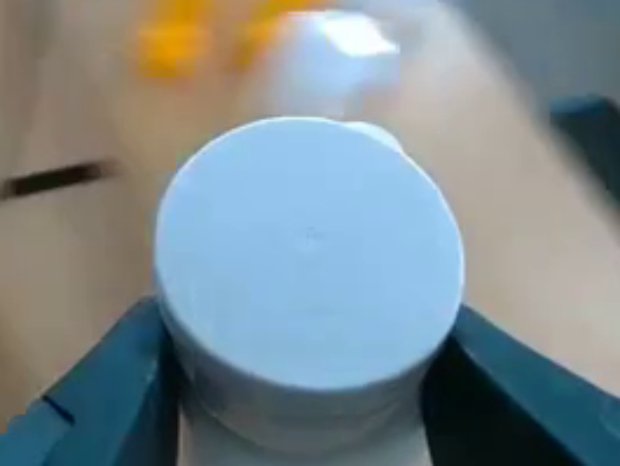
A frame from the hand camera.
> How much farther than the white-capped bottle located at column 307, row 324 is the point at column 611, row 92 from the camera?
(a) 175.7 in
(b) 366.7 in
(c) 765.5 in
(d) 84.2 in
d
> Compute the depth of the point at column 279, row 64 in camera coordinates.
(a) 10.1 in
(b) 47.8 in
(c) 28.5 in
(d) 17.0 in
a
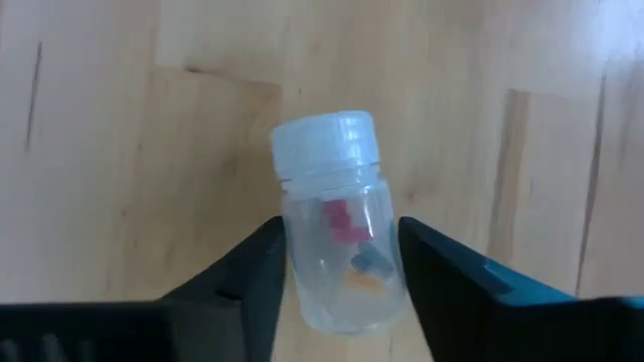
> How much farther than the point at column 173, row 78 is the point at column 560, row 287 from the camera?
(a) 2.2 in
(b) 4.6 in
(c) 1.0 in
c
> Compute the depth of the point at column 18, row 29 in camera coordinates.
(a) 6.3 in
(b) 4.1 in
b
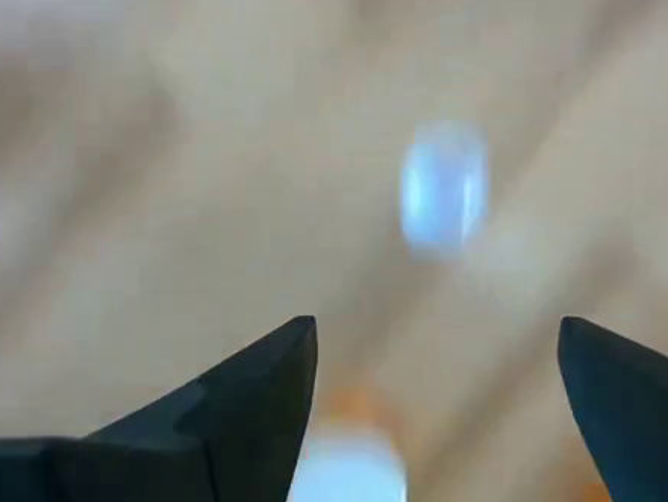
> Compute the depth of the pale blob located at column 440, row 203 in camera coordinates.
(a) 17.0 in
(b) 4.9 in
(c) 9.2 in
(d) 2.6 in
c
